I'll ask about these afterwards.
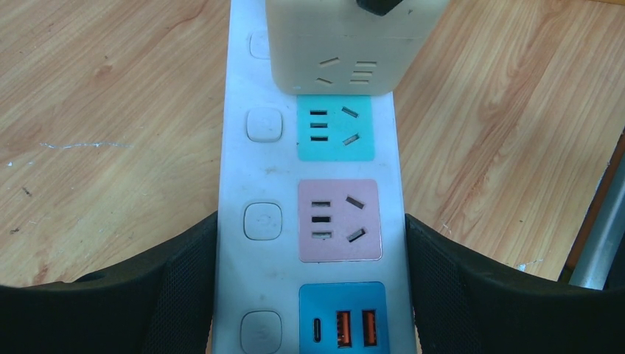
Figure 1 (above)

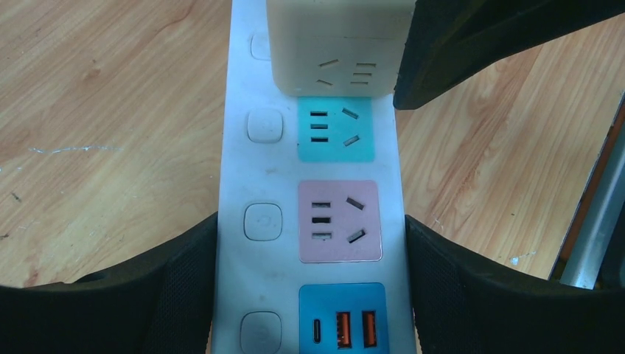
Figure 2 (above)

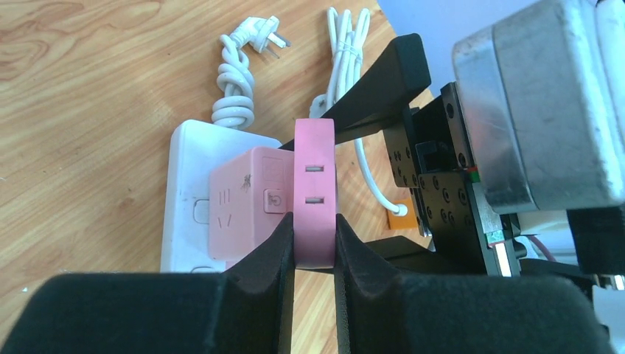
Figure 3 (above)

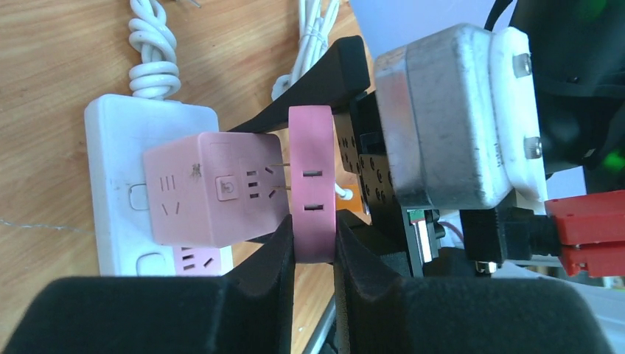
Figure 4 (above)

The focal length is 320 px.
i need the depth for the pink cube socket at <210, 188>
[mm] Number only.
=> 157
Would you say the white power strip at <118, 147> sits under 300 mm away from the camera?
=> Yes
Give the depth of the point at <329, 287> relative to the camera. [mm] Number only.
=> 361
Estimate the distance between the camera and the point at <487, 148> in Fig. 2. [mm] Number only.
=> 180
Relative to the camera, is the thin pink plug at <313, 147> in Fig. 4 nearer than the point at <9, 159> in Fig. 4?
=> Yes
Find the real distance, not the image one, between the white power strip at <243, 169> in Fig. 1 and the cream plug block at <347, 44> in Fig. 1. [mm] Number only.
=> 63
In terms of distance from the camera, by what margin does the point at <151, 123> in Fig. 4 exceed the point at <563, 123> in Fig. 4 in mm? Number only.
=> 43
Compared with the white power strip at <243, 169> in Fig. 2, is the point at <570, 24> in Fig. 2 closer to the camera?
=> Yes
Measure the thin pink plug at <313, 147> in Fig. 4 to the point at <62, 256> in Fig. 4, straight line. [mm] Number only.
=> 166
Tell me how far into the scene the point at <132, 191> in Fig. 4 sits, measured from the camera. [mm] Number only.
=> 184
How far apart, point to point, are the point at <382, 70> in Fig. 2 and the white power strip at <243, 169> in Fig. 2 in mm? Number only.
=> 69
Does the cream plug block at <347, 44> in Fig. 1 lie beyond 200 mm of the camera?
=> No
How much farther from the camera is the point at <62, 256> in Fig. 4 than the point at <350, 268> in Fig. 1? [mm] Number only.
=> 55
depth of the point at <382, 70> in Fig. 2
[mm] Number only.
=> 123
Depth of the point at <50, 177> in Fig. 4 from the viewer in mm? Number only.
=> 179
